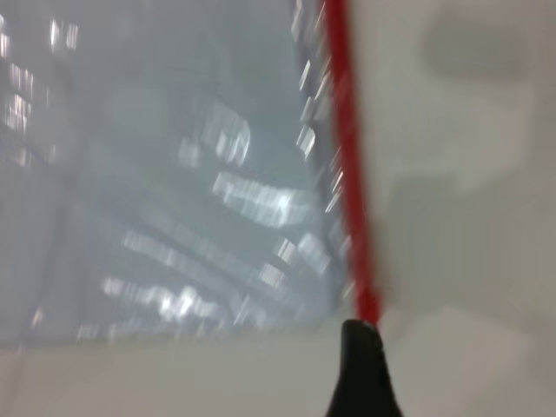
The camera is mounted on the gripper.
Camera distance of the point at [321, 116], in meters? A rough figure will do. The depth is 0.20 meters.
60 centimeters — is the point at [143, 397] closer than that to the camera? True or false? True.
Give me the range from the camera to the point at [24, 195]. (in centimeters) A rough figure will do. The camera is 24 centimeters from the point at [24, 195].
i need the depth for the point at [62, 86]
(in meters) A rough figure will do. It's 0.22 meters away.
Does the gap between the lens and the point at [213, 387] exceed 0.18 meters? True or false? True.
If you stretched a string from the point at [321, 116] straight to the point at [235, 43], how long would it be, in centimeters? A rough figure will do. Roughly 4 centimeters in a straight line.
